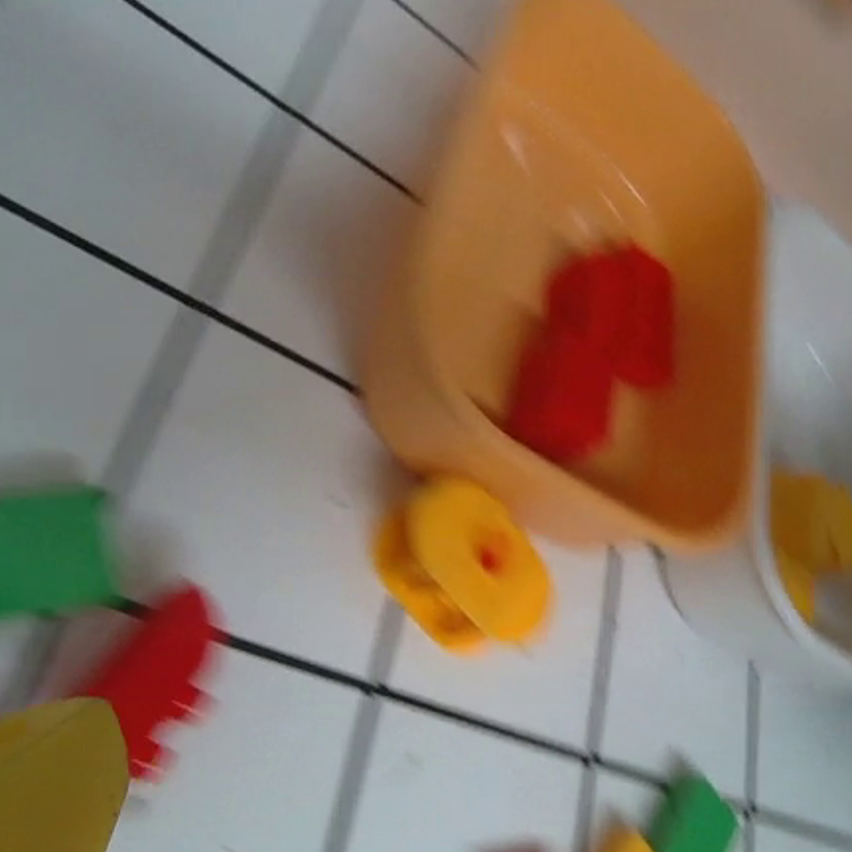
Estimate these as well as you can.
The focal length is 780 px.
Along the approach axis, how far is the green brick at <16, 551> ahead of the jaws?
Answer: 9.5 centimeters.
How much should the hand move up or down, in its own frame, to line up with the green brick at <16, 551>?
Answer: 3.6 centimeters down.
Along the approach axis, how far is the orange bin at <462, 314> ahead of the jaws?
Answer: 25.1 centimeters.
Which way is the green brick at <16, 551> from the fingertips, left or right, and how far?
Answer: 12.3 centimeters to the left.
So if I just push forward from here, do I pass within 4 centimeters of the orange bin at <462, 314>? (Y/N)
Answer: Y.
